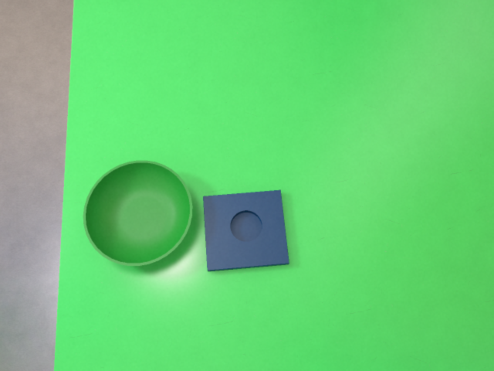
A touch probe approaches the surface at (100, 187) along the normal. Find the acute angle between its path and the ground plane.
About 23°.
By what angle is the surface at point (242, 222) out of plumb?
About 90°.
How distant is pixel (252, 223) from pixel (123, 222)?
About 16.3 cm.
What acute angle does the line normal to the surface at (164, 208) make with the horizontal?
About 90°.
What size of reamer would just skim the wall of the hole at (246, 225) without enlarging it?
About 4.0 cm.
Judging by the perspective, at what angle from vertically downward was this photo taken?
About 18°.
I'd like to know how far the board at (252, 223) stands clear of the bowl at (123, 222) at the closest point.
About 1.9 cm.
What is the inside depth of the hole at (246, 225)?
About 1.1 cm.
